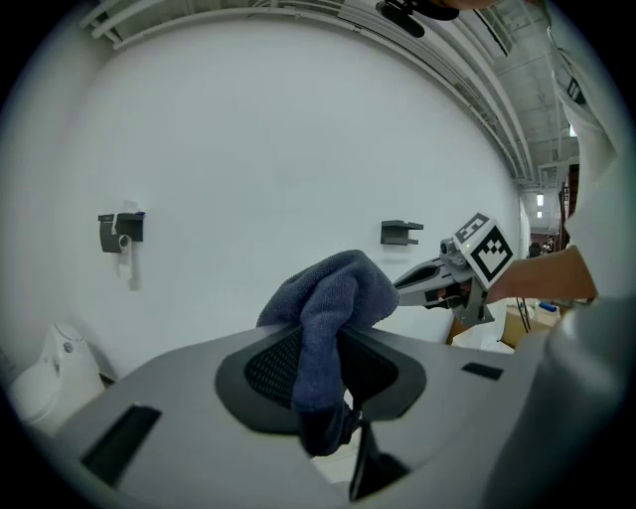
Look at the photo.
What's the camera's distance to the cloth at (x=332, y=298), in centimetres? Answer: 10 centimetres
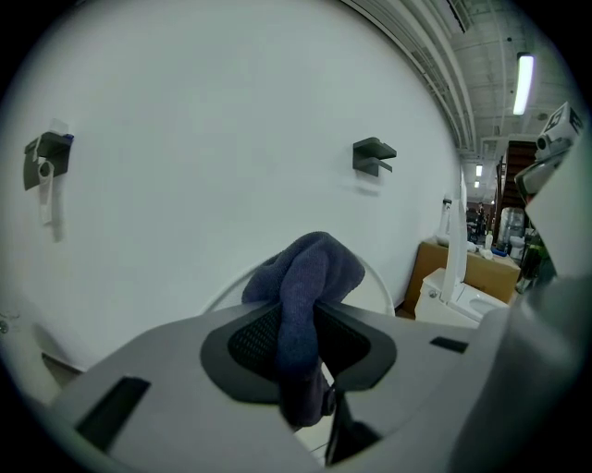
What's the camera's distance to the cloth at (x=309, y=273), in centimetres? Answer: 10 centimetres
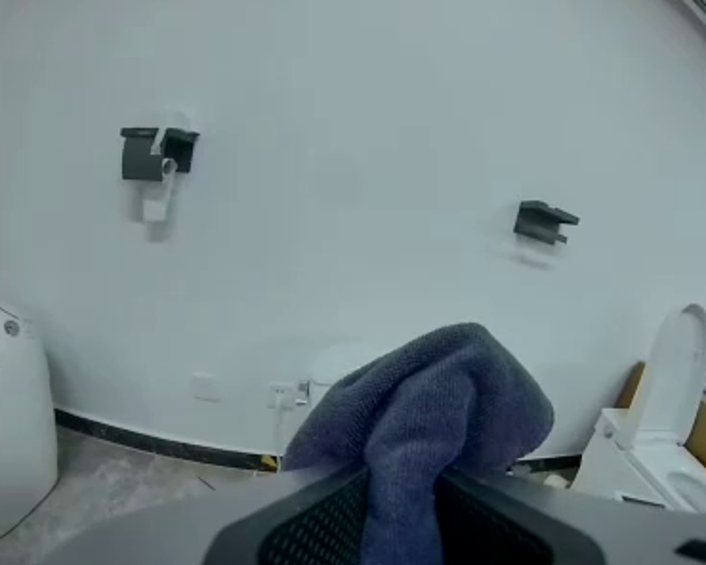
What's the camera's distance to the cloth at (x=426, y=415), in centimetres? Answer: 9 centimetres
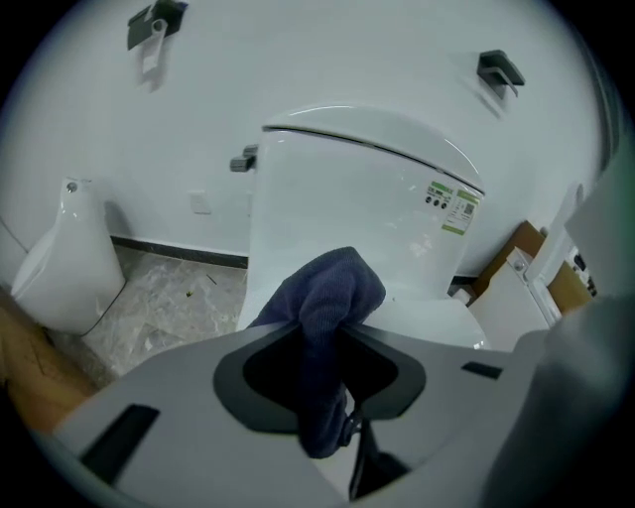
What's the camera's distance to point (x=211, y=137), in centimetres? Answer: 33 centimetres
